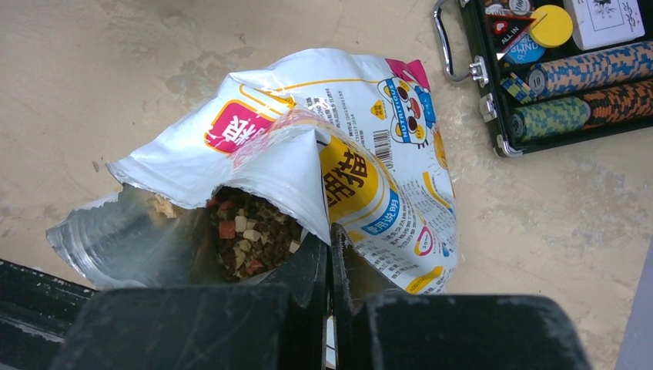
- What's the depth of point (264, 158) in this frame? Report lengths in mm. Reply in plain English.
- Looking through the camera, point (264, 158) is about 133 mm away.
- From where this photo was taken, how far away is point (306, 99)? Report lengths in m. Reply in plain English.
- The camera sees point (306, 99) at a depth of 0.216 m.
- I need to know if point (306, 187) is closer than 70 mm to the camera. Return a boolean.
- false
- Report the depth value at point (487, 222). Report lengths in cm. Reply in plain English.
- The depth of point (487, 222) is 40.0 cm.
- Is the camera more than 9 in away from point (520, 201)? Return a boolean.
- true
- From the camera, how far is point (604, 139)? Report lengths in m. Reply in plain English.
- From the viewpoint of this photo, point (604, 139) is 0.402 m away.
